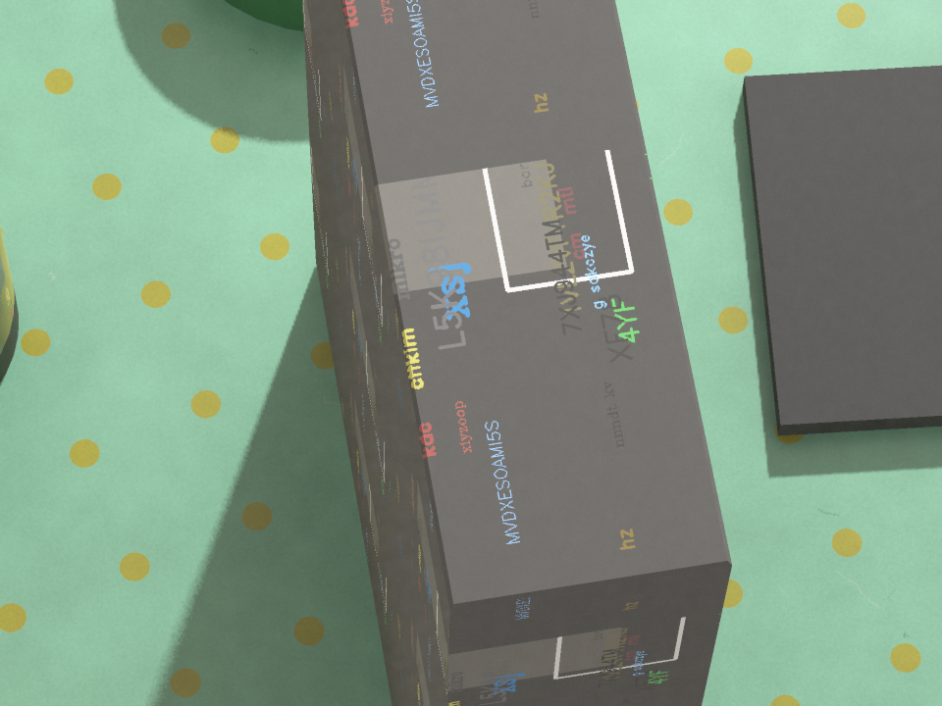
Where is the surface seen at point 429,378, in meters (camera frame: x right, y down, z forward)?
(-0.008, 0.005, 0.797)

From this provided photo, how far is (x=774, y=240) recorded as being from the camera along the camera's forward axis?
1123mm

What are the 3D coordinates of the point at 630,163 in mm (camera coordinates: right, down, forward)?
(31, -37, 815)

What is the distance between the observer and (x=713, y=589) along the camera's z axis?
2.612 ft

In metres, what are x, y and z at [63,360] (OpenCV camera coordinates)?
(-0.110, 0.002, 1.115)

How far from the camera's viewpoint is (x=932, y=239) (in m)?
1.124

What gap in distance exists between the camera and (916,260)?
3.678ft

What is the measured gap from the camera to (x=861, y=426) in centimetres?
110.7

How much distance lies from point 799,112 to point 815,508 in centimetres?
11.3

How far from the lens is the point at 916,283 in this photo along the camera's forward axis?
1.119m

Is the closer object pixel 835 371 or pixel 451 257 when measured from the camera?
pixel 451 257

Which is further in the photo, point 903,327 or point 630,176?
point 903,327

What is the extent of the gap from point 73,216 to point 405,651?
217 millimetres

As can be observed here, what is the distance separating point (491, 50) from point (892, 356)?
312mm

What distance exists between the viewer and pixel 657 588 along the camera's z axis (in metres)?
0.790

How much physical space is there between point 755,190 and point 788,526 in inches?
3.77

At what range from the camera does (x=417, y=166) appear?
2.671ft

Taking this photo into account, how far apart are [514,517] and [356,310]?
0.173m

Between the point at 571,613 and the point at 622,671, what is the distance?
0.044 m

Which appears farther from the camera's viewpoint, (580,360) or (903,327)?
(903,327)

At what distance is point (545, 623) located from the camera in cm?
79.7
